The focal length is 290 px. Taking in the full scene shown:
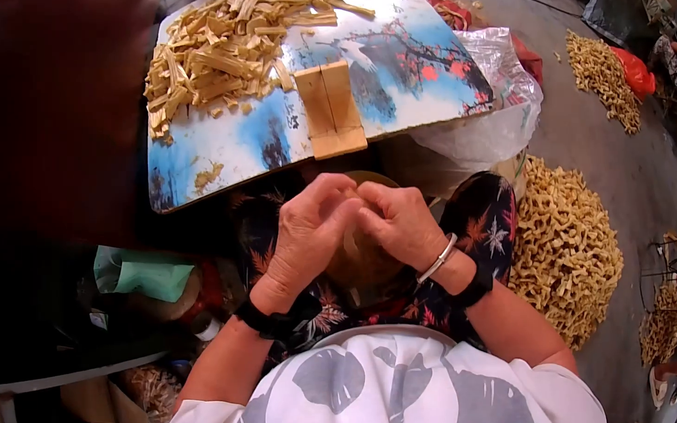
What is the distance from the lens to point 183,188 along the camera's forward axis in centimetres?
39.8

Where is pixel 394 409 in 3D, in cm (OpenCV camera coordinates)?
(5.0, 17.3, 20.4)

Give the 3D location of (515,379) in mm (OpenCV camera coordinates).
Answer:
(168, 152, 193)

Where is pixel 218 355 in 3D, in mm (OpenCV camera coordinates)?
(-131, 154, 263)

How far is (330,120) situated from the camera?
385 millimetres

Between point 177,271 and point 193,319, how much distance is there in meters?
0.18

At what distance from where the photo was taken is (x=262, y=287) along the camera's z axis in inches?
11.11

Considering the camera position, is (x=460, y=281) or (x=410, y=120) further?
(x=410, y=120)

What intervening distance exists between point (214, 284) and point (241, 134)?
1.871 feet

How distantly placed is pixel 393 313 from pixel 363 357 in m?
0.30

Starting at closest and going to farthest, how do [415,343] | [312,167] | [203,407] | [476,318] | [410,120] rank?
[203,407]
[476,318]
[415,343]
[410,120]
[312,167]

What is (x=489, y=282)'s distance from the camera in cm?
27.1

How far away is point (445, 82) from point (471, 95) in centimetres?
4.7

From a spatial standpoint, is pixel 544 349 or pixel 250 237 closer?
pixel 544 349

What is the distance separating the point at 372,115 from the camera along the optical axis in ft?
1.31

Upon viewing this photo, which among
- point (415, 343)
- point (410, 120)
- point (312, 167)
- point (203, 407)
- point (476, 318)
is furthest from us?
point (312, 167)

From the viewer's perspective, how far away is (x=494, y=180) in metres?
0.47

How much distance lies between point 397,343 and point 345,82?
1.142 ft

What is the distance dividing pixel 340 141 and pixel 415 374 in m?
0.30

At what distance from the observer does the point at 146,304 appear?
0.71 meters

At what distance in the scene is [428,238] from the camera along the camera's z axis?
0.28 m

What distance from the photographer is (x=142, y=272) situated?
54.3 cm

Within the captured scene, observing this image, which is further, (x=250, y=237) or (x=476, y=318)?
(x=250, y=237)
